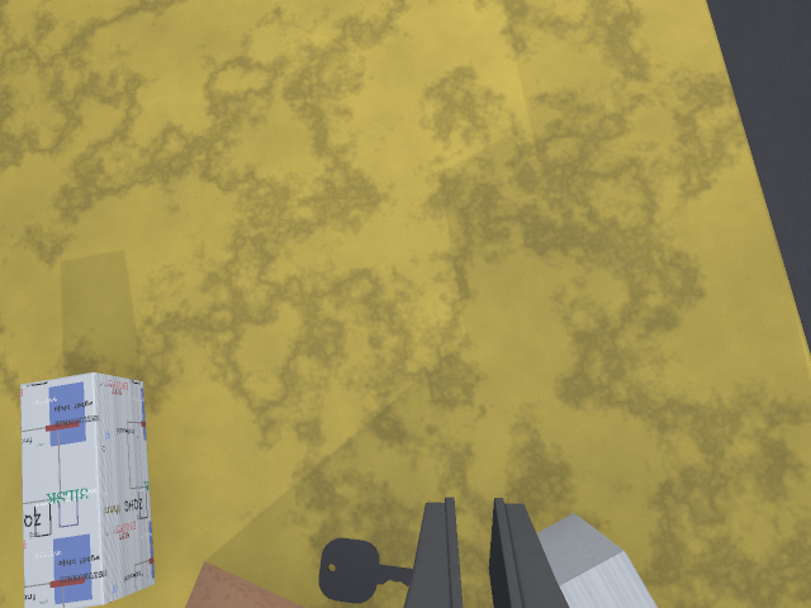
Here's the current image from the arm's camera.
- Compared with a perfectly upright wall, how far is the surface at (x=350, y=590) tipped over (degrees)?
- roughly 90°
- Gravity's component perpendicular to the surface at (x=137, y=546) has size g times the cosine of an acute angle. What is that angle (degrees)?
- roughly 90°
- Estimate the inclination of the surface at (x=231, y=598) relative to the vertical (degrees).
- roughly 56°
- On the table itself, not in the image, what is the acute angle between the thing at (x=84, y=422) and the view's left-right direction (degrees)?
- roughly 82°
